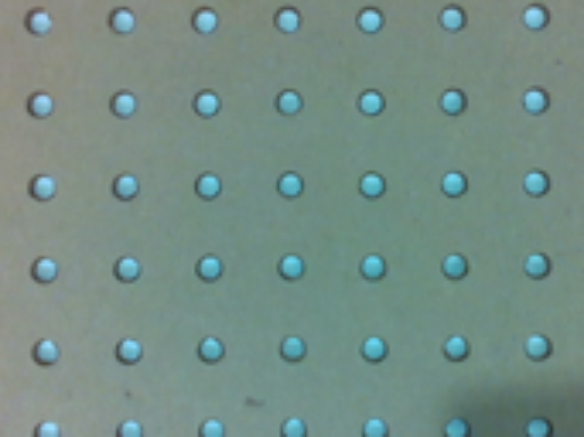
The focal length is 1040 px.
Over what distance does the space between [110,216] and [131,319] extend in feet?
0.106

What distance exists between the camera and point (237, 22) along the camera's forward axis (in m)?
0.329

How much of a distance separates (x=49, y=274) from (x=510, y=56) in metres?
0.158

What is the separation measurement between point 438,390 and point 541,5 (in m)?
0.123

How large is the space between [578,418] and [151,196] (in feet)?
0.489

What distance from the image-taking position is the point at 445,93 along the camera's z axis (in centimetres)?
32.3

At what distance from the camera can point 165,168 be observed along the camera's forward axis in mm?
329

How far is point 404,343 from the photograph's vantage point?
12.66 inches

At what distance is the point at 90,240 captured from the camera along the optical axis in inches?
12.99

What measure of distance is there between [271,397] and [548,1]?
0.149 metres

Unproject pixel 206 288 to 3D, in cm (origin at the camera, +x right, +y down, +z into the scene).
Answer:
(-2.6, 2.2, 32.7)

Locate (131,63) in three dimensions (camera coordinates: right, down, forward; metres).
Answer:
(-0.049, -0.048, 0.331)

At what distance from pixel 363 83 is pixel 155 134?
2.61 inches

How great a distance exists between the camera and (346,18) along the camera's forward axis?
327 mm

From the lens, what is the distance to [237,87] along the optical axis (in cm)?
32.8

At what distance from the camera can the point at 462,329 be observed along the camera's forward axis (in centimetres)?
32.1

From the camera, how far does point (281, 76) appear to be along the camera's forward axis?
0.327 m

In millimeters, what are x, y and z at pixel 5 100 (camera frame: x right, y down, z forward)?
(-88, -36, 333)
